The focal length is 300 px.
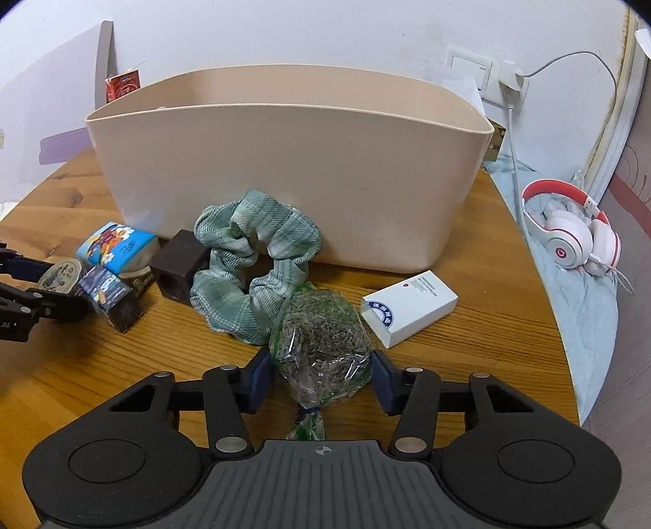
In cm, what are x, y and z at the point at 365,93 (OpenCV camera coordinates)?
(4.4, -20.3, 27.2)

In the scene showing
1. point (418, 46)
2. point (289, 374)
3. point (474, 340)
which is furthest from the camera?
point (418, 46)

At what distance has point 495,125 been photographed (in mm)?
366

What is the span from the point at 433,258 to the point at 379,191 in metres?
0.073

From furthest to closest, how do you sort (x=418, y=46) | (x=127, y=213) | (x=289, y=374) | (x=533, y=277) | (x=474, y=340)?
(x=418, y=46) > (x=533, y=277) > (x=127, y=213) > (x=474, y=340) > (x=289, y=374)

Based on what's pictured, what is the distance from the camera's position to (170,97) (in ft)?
0.817

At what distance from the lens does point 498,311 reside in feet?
0.657

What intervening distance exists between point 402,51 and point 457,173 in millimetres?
467

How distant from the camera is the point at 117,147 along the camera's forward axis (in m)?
0.150

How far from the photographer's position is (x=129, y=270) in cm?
18.5

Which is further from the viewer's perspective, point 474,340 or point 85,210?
point 85,210

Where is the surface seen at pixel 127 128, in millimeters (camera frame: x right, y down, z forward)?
(-120, -96, 138)

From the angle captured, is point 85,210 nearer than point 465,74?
Yes

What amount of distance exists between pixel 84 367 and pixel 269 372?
137 millimetres

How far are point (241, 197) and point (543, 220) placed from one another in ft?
1.672

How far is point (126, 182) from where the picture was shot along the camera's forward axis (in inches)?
6.90

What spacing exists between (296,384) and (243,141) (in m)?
0.120

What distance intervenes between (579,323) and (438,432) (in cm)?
36.7

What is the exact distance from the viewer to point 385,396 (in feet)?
0.327

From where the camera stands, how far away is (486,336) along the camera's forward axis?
0.184m

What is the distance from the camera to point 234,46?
45.5 cm

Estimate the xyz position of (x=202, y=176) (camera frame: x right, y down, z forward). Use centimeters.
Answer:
(-7.1, -6.4, 16.0)

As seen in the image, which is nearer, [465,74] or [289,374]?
[289,374]
